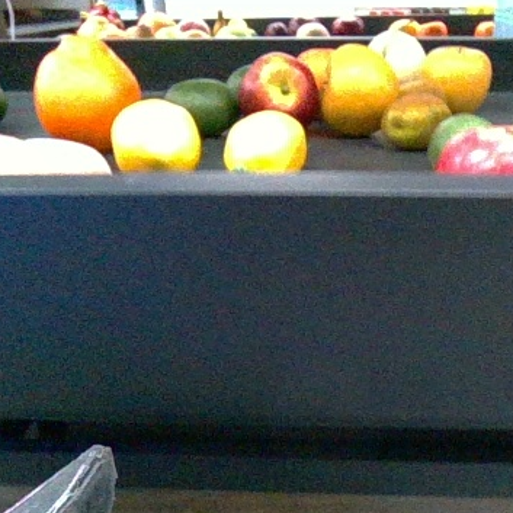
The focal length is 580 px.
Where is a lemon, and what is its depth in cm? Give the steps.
Location: (154, 132)
Opposite edges: (112, 135), (199, 135)
Size in pixels = 199 − 112 = 87 px
Physical size ≈ 7.0 cm
Distance = focal length × physical size ÷ size in pixels = 580 × 7.0 ÷ 87 = 46.7 cm
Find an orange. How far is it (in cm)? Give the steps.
Location: (461, 70)
Opposite edges: (439, 47), (484, 100)
Size in pixels = √((484 − 439)² + (100 − 47)²) = 70 px
Physical size ≈ 7.6 cm
Distance = focal length × physical size ÷ size in pixels = 580 × 7.6 ÷ 70 = 63.0 cm
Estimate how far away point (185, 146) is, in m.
0.472
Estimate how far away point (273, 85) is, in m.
0.575
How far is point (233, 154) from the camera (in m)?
0.462
